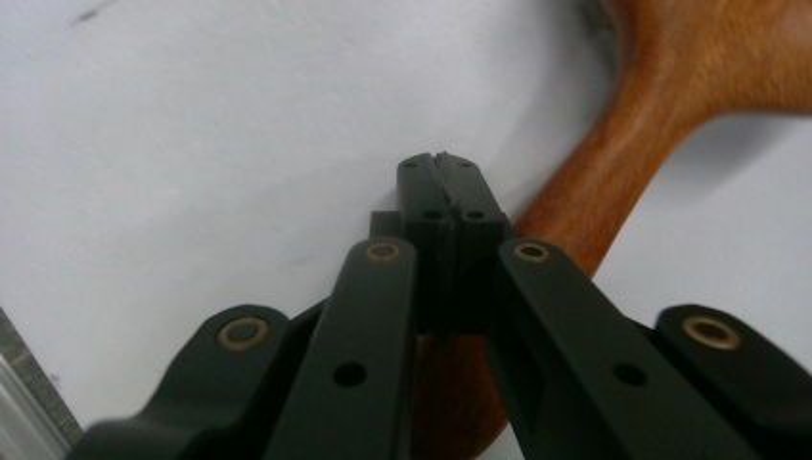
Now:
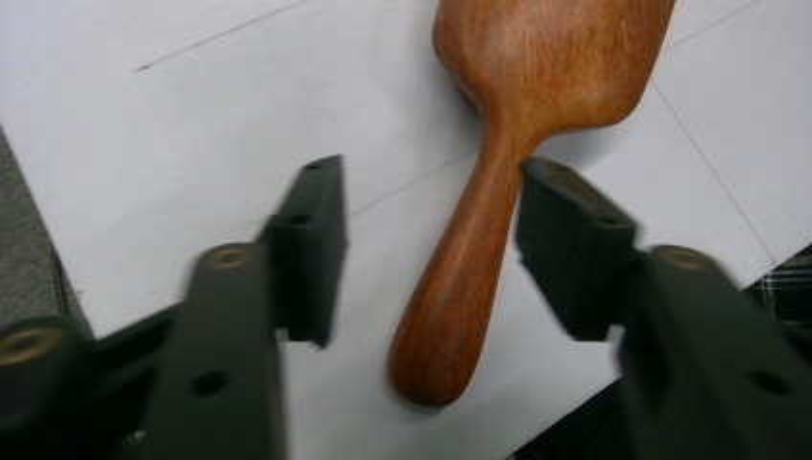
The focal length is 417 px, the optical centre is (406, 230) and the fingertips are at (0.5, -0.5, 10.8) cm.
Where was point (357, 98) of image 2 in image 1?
[432, 54]
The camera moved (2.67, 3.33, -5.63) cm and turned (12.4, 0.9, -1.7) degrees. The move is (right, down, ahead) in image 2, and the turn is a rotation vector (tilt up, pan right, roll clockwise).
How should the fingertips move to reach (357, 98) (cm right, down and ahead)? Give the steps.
Same point in image 1: (432, 54)
Lens distortion: small
With the camera's turn undone = (432, 54) rotated by (-12.4, -0.9, 1.7) degrees = (428, 154)
Parallax in x = 428 - 357 = 71 px
Pixels from centre = 428 - 406 = 22 px
Depth = (focal length · move right - pixels from centre · move ahead) / parallax = (417 · 2.67 - 22 · (-5.63)) / 71 = (1113.39 - (-123.86)) / 71 = 1237.25 / 71 = 17.4 cm
Right of the camera = (x - centre x) · depth / focal length = (357 - 406) · 17.4 / 417 = -2.0 cm
Down from the camera = (y - centre y) · depth / focal length = (98 - 230) · 17.4 / 417 = -5.5 cm
Offset = (right, down, depth) - fingertips = (-2.0, -5.5, 17.4) - (0.5, -0.5, 10.8) = (-2.5, -5.0, 6.6) cm
Would the fingertips close on that exact spot? no
